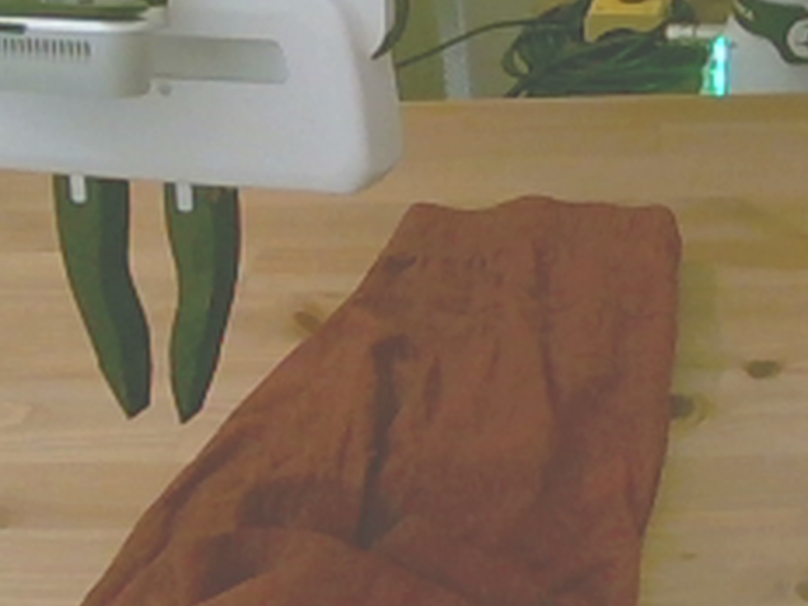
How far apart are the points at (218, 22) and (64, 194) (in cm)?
10.2
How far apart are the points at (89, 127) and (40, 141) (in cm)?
2.2
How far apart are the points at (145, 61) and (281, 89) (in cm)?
5.5
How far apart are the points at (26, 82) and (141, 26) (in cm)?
5.4
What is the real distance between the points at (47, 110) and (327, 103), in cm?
11.3
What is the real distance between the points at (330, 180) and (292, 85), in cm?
3.5
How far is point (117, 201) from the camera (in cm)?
52.1
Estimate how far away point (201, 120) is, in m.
0.484
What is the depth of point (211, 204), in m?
0.501
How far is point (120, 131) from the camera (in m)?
0.493
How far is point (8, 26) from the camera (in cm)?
49.7
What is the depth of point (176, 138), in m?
0.488
